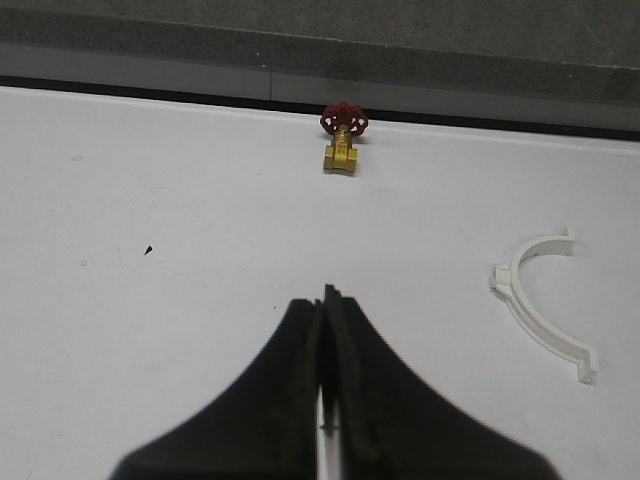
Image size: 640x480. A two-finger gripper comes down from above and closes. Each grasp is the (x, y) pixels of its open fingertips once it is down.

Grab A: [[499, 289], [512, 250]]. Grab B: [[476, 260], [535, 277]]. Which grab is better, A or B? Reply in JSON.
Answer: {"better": "B", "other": "finger_hits_object"}

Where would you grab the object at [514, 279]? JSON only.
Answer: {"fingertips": [[477, 277], [527, 288]]}

